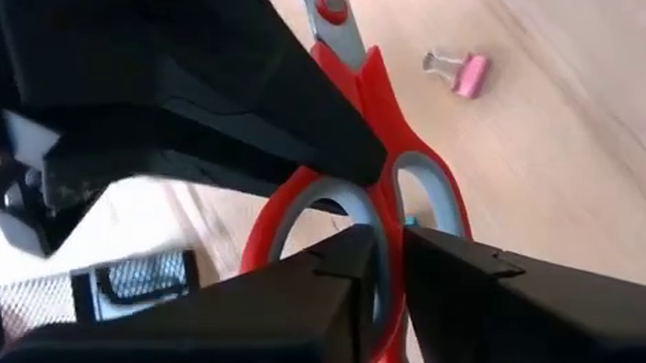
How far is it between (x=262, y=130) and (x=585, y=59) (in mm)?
118

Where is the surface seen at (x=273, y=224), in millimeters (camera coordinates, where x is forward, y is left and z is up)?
(101, 11, -10)

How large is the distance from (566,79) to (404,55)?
62 mm

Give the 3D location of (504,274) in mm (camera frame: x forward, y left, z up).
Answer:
(62, -26, -13)

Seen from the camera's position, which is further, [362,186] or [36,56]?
[362,186]

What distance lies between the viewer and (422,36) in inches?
6.88

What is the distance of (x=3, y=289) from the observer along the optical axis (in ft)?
0.853

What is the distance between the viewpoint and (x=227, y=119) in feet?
0.321

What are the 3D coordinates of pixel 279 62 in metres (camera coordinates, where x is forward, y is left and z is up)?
(0.095, 0.009, 0.026)

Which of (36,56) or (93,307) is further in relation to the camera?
(93,307)

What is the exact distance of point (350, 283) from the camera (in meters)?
0.062

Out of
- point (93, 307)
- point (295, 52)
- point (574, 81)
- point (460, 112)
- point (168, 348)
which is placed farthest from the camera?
point (93, 307)

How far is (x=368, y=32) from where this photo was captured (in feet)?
0.615

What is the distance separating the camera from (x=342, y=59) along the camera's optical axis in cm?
11.1

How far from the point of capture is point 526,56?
155 millimetres

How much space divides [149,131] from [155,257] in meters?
0.161

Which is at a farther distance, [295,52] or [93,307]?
[93,307]

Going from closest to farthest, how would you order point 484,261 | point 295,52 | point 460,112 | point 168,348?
point 168,348
point 484,261
point 295,52
point 460,112

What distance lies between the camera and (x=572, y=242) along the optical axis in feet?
0.494

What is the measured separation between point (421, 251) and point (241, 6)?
0.206ft

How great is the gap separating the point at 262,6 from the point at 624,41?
4.81 inches

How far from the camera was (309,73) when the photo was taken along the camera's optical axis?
9.8cm
